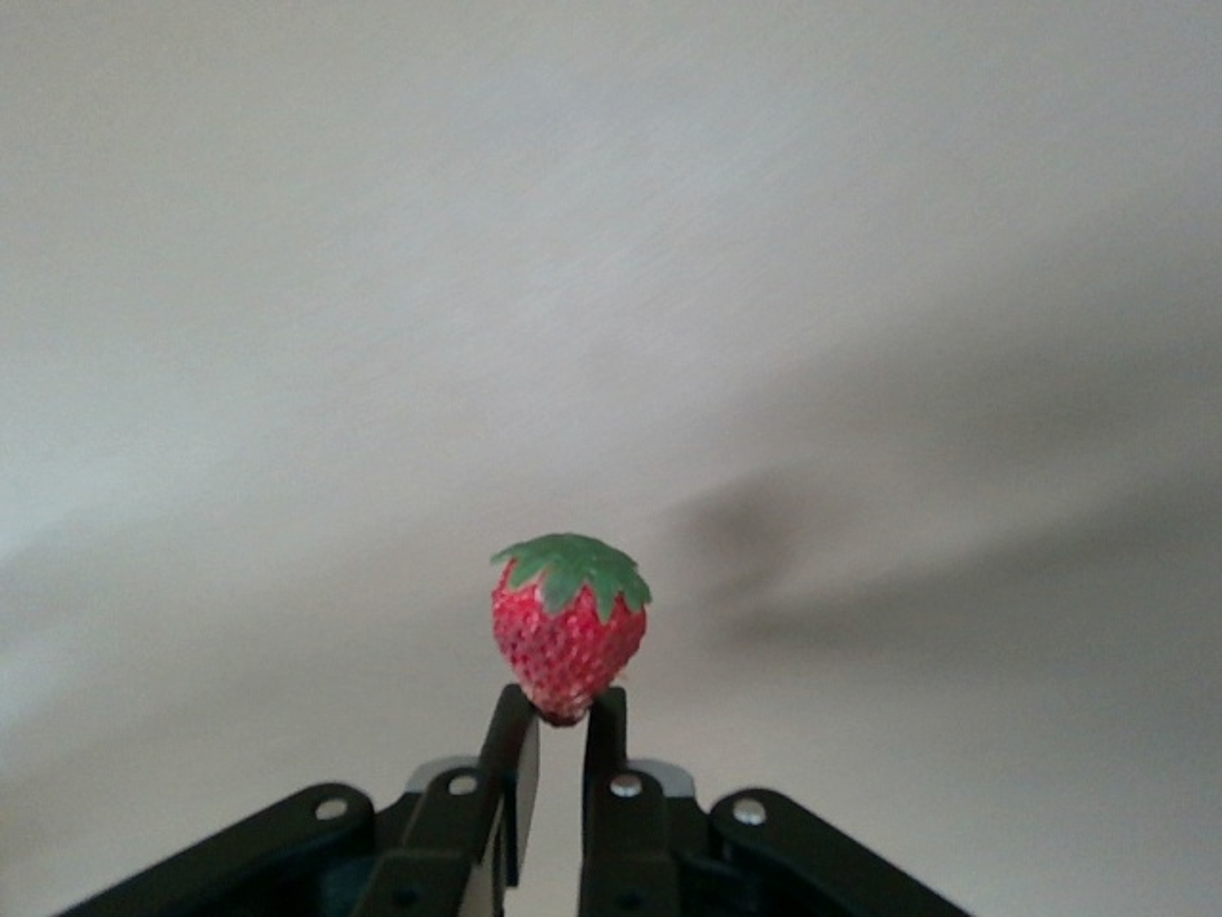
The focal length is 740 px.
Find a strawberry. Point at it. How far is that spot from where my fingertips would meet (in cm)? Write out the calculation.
Where the fingertips would meet: pixel (567, 730), depth ≈ 16.4 cm
Strawberry: pixel (569, 597), depth ≈ 13.3 cm
Ahead = object depth - fingertip depth = 13.3 - 16.4 = -3.1 cm
Right of the fingertips ≈ 0.3 cm
Down from the fingertips ≈ -3.5 cm
Total distance = √(ahead² + right² + down²) = √((-3.1)² + 0.3² + (-3.5)²) = 4.7 cm
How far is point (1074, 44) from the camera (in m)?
0.17
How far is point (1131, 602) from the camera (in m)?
0.19
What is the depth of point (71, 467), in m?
0.29
